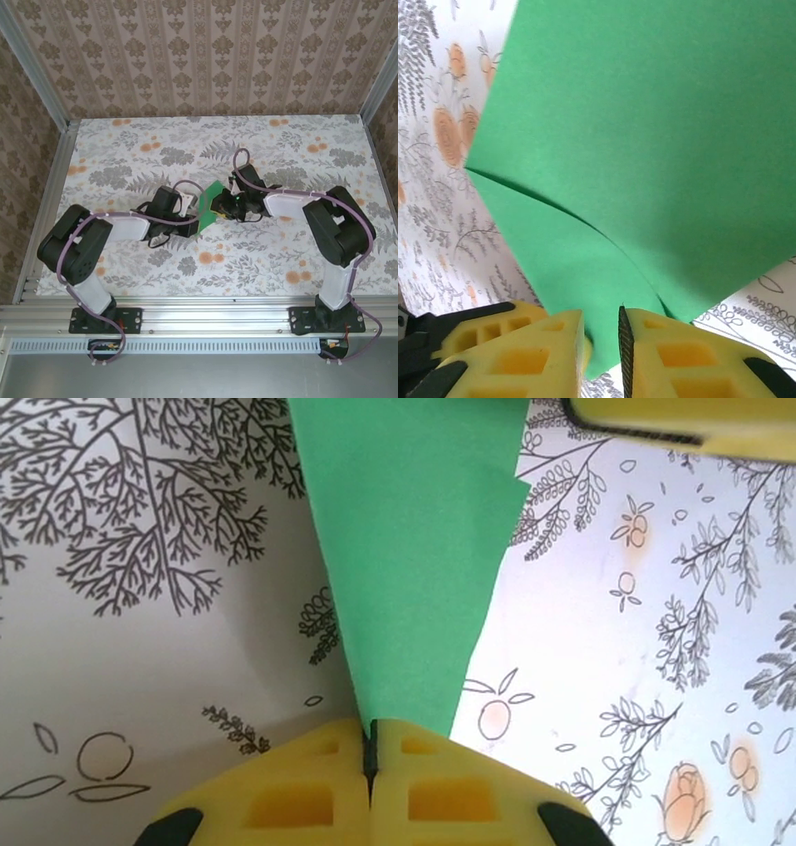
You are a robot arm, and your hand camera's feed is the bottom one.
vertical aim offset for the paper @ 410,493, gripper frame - 36 millimetres up
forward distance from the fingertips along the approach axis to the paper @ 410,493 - 28 millimetres
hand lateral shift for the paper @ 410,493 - 8 millimetres right
